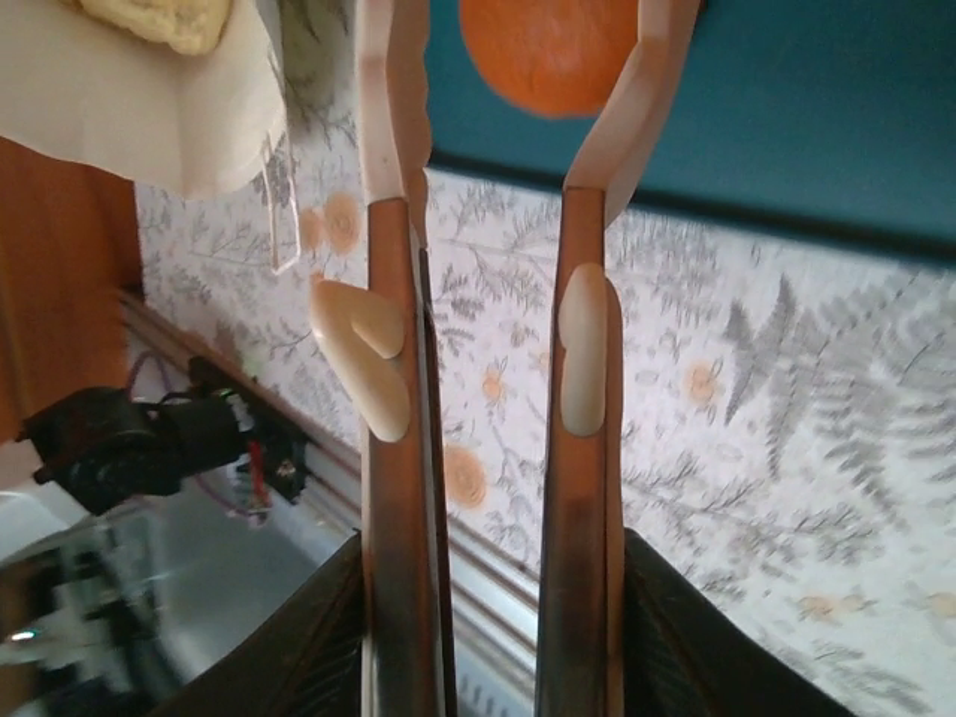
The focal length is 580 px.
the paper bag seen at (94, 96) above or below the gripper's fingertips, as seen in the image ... above
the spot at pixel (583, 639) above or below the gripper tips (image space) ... below
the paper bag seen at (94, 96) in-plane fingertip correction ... 23.2 cm to the left, then 5.9 cm up
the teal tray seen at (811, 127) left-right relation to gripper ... right
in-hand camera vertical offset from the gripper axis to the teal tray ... 5.6 cm up
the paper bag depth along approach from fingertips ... 30.5 cm
